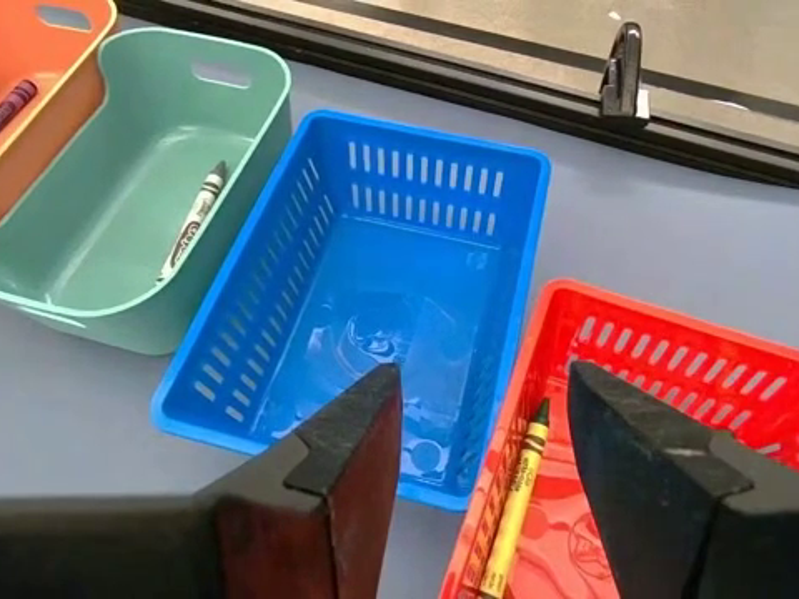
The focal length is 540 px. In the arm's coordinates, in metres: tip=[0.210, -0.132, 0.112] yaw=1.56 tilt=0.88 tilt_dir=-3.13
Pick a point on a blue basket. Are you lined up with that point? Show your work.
Blue basket: pixel (358, 333)
Where the gripper would land if lowered straight down: (479, 466)
Offset right in the picture ~ -0.052 m
Offset up in the picture ~ 0.072 m
Picture right, in the arm's axes = (cos(yaw), sin(yaw)) = (cos(1.56), sin(1.56)) = (0.011, 1.000)
Picture up, in the arm's axes = (-sin(yaw), cos(yaw)) = (-1.000, 0.011)
Move = offset right * picture right + offset up * picture up = -0.052 * (0.011, 1.000) + 0.072 * (-1.000, 0.011) = (-0.073, -0.051) m
Goal = tip + move = (0.210, -0.132) + (-0.073, -0.051) = (0.137, -0.183) m
Distance to move = sqrt((-0.073)**2 + (-0.051)**2) = 0.089 m
Lined up (within 0.02 m)? 0.089 >= 0.02, so no
